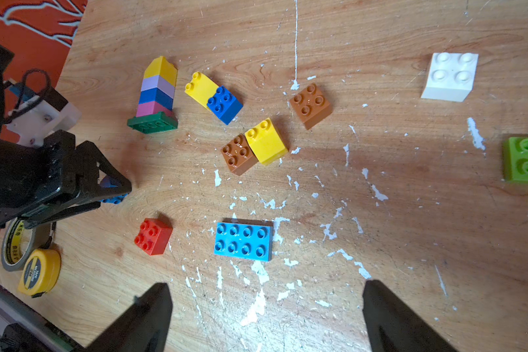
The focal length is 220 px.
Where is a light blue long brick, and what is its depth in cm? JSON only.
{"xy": [243, 240], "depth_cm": 23.0}
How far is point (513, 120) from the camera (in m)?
0.180
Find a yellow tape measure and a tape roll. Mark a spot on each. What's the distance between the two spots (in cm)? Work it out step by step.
Yellow tape measure: pixel (39, 271), depth ≈ 32.5 cm
Tape roll: pixel (17, 245), depth ≈ 38.5 cm
Difference across the image ≈ 10.2 cm
Depth difference = 38.5 − 32.5 = 6.0 cm
Distance = √(difference across the image² + depth difference²) = √(10.2² + 6.0²) = 11.8 cm
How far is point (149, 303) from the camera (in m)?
0.081
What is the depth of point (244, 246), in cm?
22.4
